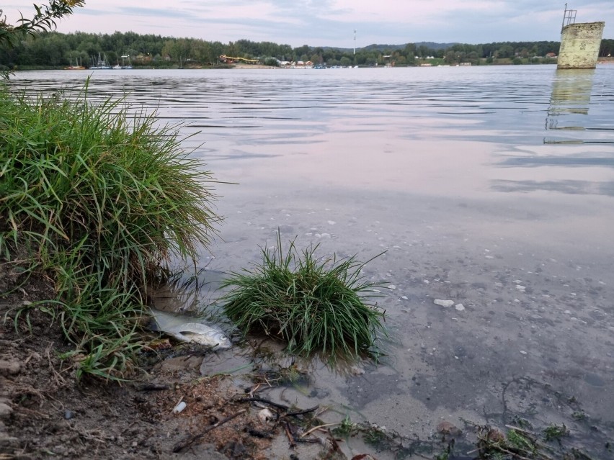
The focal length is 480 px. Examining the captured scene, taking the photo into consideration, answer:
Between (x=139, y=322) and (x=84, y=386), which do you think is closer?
(x=84, y=386)

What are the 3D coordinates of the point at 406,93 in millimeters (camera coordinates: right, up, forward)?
(5953, 8182, 28672)

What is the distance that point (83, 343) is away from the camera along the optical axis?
2.63 meters

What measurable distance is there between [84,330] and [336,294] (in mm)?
1584

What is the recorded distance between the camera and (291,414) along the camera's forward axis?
2.47m

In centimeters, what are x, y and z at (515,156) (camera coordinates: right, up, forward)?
(414, 146, 946)

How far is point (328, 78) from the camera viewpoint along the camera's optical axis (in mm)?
61469

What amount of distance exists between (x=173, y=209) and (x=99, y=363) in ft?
4.77

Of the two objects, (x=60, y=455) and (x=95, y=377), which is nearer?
(x=60, y=455)

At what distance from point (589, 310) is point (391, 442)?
222cm

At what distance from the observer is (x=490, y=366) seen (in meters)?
3.00

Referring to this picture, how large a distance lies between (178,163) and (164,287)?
1.16 metres

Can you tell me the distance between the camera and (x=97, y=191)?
329cm

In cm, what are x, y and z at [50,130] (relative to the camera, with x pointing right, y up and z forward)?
(-186, 72, 346)

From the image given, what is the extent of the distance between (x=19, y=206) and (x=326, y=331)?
216cm

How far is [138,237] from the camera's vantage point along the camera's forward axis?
3.50 metres

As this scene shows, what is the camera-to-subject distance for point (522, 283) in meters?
4.12

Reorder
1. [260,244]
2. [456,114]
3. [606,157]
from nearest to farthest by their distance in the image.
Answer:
[260,244], [606,157], [456,114]

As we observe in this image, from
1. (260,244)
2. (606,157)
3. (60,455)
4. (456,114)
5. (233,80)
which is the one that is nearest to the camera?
(60,455)

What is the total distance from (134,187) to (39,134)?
73 centimetres

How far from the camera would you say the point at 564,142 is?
10.8 meters

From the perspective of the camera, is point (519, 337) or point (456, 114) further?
point (456, 114)

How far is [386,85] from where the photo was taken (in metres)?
40.8
